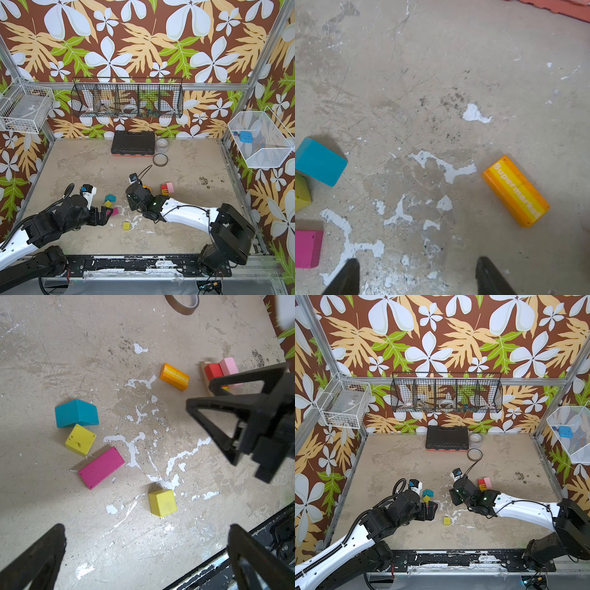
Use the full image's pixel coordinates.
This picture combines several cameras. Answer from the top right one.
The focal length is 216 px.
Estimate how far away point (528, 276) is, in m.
0.187
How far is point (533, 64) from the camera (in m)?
0.257
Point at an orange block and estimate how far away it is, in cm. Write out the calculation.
Pixel: (515, 191)
Edges: (503, 202), (528, 180)
Size in the image = √((528 − 503)² + (202 − 180)²) = 33 px
True size ≈ 3.1 cm
Depth = focal length × true size / size in the image = 216 × 3.1 / 33 = 20.3 cm
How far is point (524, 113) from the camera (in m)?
0.237
